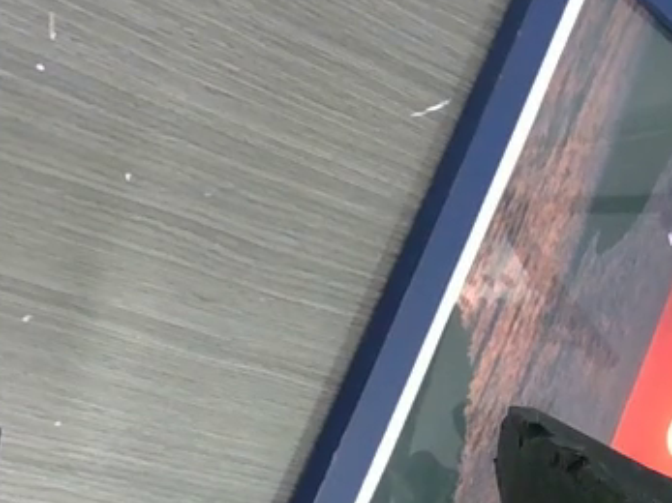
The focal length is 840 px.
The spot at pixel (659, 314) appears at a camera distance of 49 centimetres.
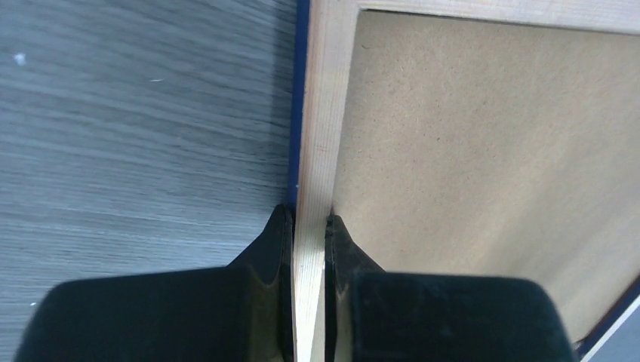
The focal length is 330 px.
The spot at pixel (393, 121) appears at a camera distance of 14 centimetres.
